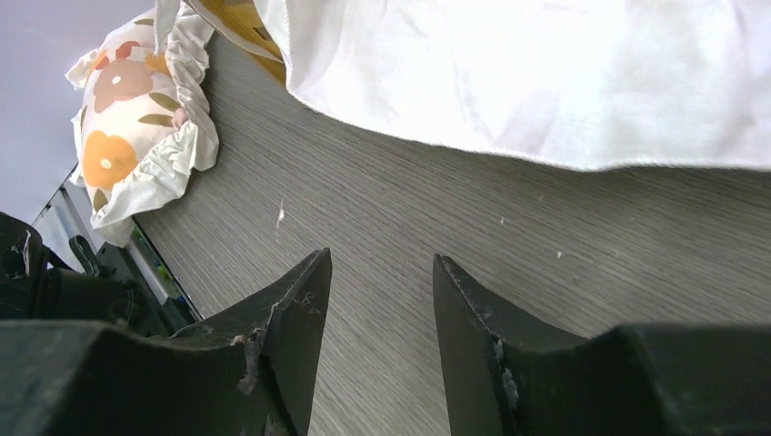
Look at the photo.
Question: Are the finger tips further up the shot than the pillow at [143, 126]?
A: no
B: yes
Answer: A

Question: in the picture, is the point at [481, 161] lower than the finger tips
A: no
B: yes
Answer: A

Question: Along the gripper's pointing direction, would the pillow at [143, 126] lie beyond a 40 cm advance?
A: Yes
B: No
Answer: B

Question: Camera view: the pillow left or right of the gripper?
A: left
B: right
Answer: A

